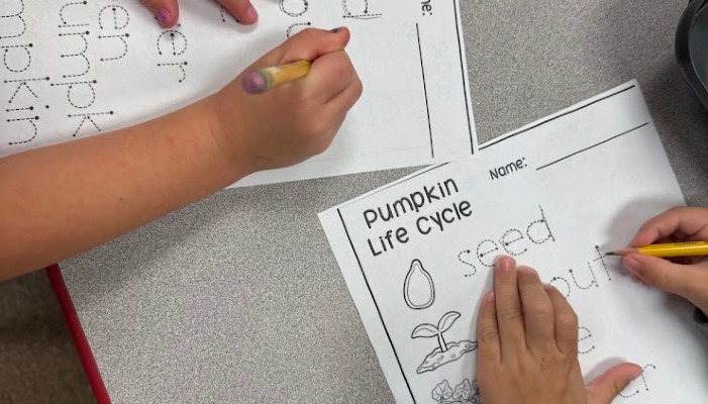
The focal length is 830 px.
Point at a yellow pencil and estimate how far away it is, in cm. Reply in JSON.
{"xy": [275, 76], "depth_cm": 41.3}
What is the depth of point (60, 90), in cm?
49.0
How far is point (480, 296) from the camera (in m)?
0.53
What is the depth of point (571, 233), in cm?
53.4
